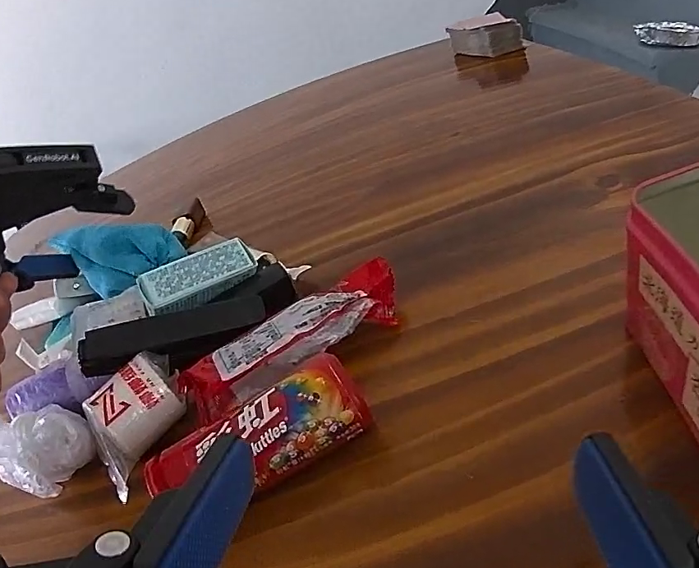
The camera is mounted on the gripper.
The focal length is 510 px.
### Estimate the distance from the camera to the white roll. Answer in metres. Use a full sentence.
The depth of the white roll is 0.215 m.

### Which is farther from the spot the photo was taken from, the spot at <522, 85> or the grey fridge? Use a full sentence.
I don't see the grey fridge anywhere in the frame.

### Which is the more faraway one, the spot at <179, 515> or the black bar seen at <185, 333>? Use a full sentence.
From the camera's viewpoint, the farther of the spot at <179, 515> and the black bar seen at <185, 333> is the black bar seen at <185, 333>.

